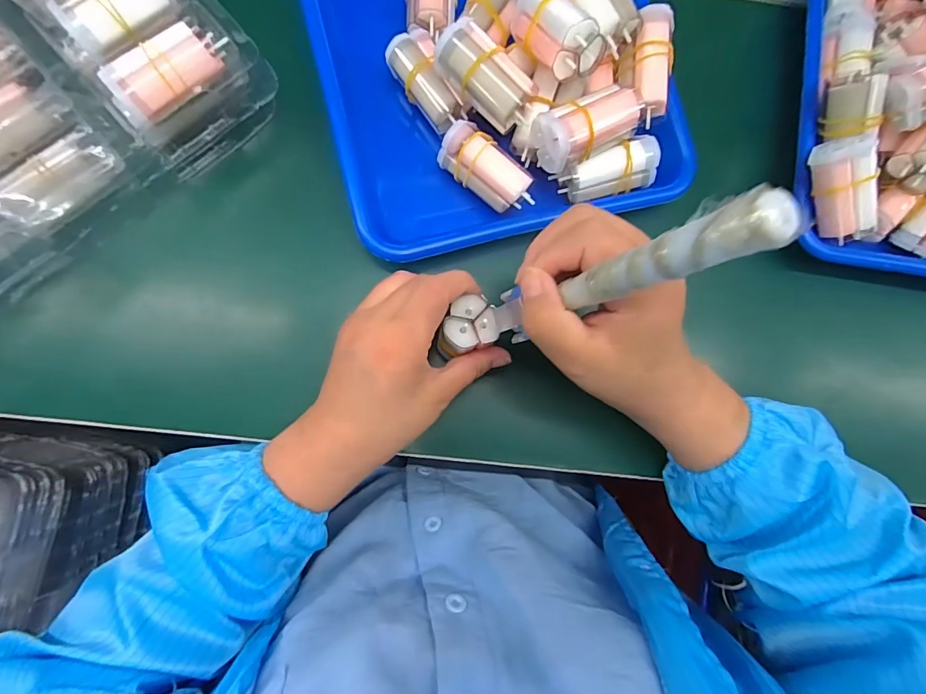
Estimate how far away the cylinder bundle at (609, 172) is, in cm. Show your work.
Endpoints: (558, 192), (661, 151)
Real size ~ 7.9 cm
Size in pixels = sqrt((661 - 558)**2 + (192 - 151)**2) = 111 px
Focal length ~ 440 px
Distance from the camera = focal length * real size / size in pixels = 440 * 7.9 / 111 = 31.3 cm
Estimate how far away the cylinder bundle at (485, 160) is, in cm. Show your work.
Endpoints: (444, 134), (533, 204)
Real size ~ 7.9 cm
Size in pixels = sqrt((533 - 444)**2 + (204 - 134)**2) = 113 px
Distance from the camera = focal length * real size / size in pixels = 440 * 7.9 / 113 = 30.8 cm
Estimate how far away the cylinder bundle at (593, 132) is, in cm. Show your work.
Endpoints: (535, 155), (639, 98)
Real size ~ 7.7 cm
Size in pixels = sqrt((639 - 535)**2 + (155 - 98)**2) = 119 px
Distance from the camera = focal length * real size / size in pixels = 440 * 7.7 / 119 = 28.5 cm
